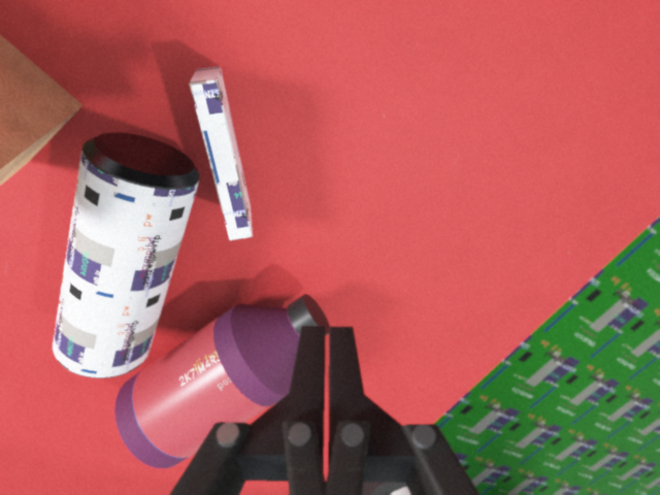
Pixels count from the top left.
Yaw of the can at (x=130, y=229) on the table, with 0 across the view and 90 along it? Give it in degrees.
66 degrees
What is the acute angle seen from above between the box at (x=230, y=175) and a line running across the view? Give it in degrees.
85 degrees
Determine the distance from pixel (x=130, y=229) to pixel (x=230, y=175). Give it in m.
0.052 m
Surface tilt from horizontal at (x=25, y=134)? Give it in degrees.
90 degrees
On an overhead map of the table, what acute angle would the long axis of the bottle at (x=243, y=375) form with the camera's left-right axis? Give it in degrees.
34 degrees
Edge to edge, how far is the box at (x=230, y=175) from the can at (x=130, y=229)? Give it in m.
0.008 m
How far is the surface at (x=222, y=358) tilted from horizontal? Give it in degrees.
54 degrees
